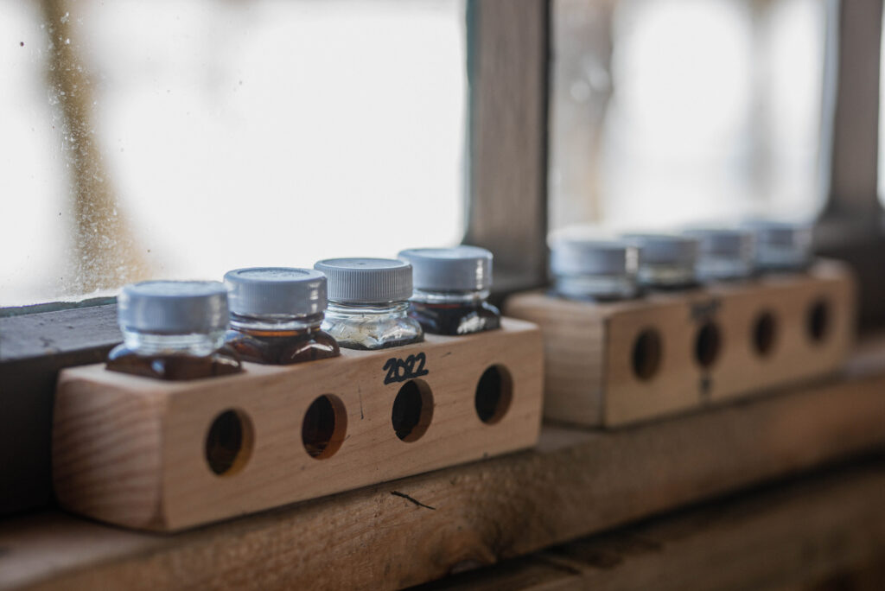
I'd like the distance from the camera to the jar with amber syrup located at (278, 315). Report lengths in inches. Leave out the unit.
22.4
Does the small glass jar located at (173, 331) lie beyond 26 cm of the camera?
Yes
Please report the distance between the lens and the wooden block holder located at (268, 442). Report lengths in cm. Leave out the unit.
56.1
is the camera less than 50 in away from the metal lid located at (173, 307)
Yes
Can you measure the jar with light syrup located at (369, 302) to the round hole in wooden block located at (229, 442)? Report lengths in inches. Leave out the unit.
3.0
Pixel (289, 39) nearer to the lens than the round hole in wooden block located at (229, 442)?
No
